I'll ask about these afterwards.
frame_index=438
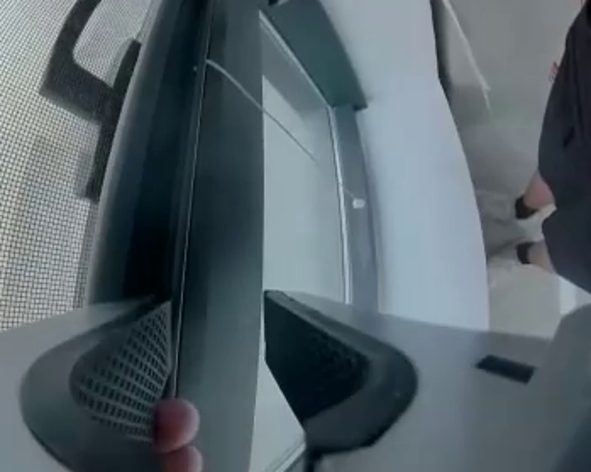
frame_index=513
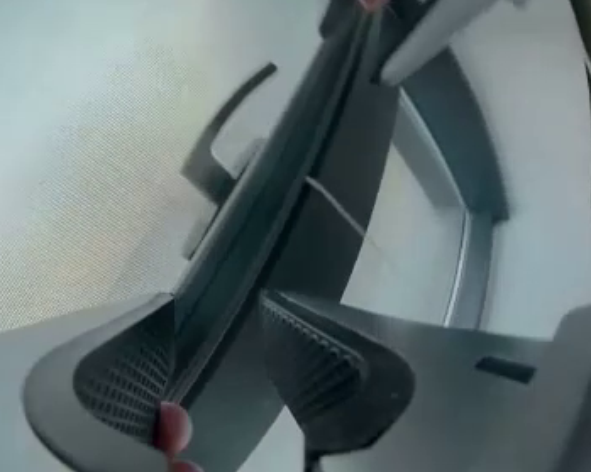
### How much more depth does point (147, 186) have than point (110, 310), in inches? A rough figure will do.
3 inches

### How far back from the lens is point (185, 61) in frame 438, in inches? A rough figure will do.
5 inches

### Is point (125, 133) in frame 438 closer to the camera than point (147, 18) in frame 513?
yes

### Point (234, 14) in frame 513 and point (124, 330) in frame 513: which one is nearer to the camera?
point (124, 330) in frame 513

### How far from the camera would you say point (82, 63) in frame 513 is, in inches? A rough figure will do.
4 inches

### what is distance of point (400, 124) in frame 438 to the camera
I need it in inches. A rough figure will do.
31 inches

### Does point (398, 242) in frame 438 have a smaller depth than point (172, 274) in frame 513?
no

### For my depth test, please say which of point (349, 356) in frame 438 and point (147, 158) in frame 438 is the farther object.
point (147, 158) in frame 438

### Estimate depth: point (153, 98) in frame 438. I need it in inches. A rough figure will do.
4 inches

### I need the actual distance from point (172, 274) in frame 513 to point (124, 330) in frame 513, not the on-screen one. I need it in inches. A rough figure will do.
5 inches

